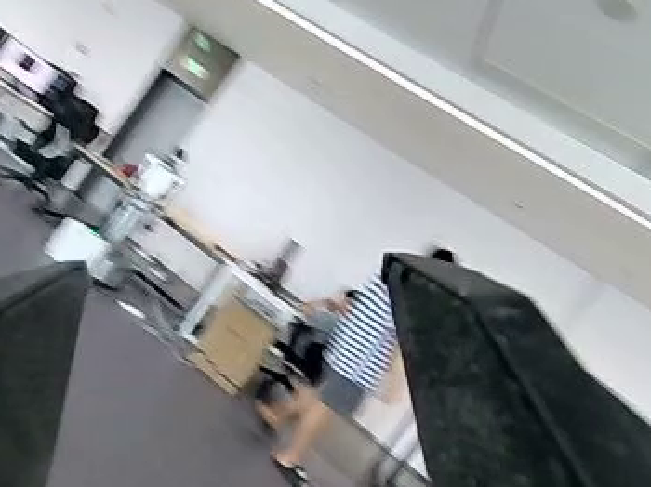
From this vantage point, how far off is the point at (443, 411)?

3.2 inches

Length of the straight line joining the point at (441, 393) and the point at (426, 378)?

0.2 inches

Find the depth of the point at (575, 374).

2.8 inches

Now find how far the point at (562, 368) is from the point at (6, 303).

2.8 inches

Using depth, how far is the point at (575, 374) from the point at (443, 411)?

0.7 inches

